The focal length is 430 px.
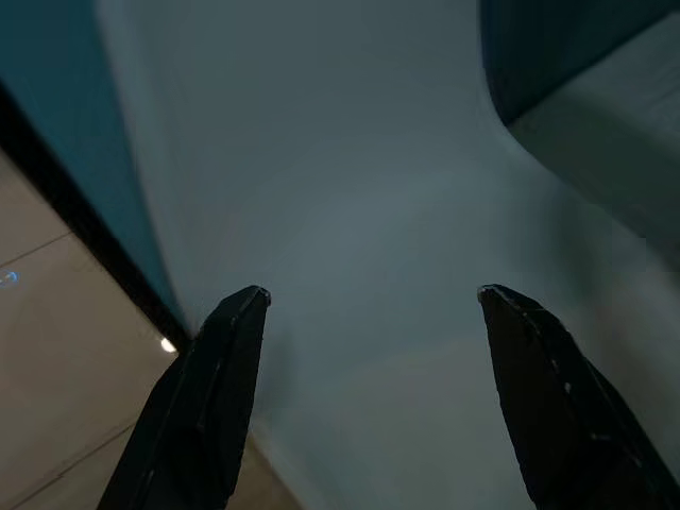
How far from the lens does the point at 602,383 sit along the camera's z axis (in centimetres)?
7.5

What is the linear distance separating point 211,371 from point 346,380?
290 mm

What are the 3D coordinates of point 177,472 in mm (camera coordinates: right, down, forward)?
(-26, 35, 68)

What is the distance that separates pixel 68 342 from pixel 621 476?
0.987m

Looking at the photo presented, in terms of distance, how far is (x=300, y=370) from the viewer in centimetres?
35.5

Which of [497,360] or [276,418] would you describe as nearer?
[497,360]

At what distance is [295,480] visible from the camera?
313mm

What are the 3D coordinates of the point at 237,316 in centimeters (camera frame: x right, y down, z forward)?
(-2.2, 1.3, 8.8)

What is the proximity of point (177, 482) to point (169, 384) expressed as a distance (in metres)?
0.016

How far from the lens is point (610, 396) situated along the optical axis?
0.073m

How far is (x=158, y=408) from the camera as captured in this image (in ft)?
0.231

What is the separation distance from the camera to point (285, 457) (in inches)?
12.57

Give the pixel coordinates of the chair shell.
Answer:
(351, 213)

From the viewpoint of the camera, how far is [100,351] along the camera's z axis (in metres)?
0.845

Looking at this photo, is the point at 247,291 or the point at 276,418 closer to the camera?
the point at 247,291

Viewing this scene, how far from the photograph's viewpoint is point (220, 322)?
8.6cm

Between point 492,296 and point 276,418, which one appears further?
point 276,418
